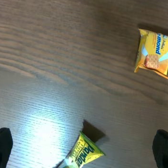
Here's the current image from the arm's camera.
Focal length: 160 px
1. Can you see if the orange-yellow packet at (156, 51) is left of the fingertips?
no
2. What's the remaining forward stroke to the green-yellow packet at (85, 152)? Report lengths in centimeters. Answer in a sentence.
The remaining forward travel before the fingers are even with the green-yellow packet at (85, 152) is 10.3 centimeters.
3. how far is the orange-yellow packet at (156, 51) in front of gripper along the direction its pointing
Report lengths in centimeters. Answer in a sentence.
Only counting the approach direction, the orange-yellow packet at (156, 51) is forward of the fingertip plane by 16.7 centimeters.
